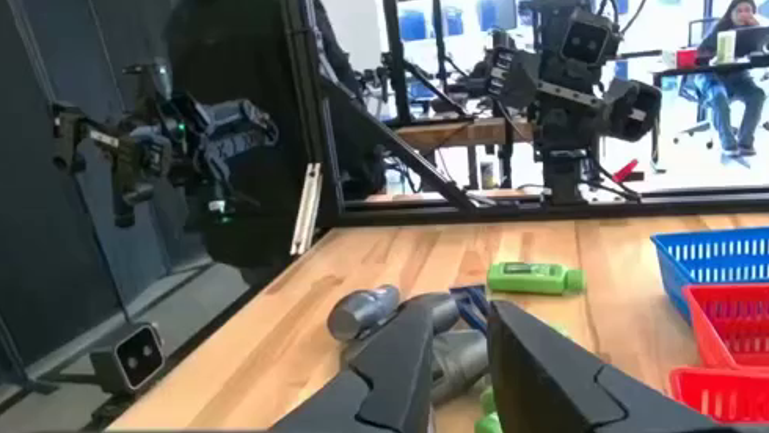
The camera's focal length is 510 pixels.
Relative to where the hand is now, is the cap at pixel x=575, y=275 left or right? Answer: Right.
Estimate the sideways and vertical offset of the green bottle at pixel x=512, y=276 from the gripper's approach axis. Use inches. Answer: 3.2 inches to the right and 6.3 inches down.
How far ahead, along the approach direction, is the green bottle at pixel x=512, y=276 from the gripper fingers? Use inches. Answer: 15.3 inches.
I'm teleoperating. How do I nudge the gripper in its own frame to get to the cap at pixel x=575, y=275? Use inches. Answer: 5.7 inches to the right, 6.2 inches down and 15.1 inches forward.
